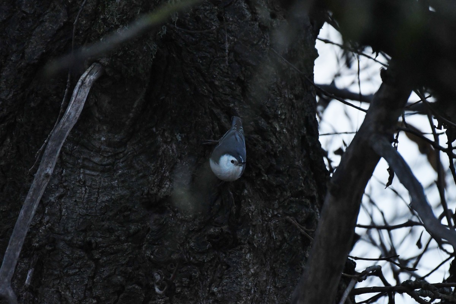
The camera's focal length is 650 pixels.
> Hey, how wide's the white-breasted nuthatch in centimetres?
5.7 centimetres
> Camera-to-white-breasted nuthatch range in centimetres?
111.7 centimetres
